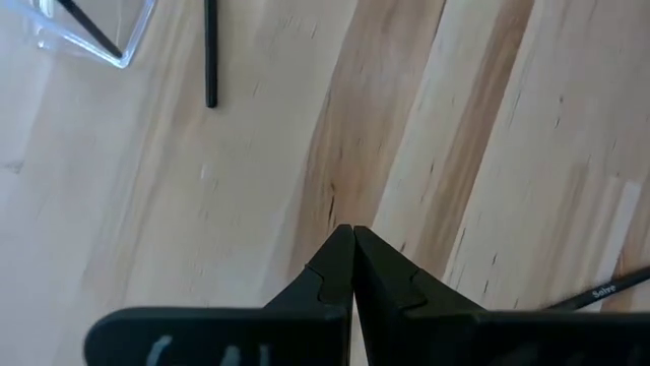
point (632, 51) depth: 17cm
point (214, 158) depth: 16cm
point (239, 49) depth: 16cm
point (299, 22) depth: 16cm
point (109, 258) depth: 16cm
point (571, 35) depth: 17cm
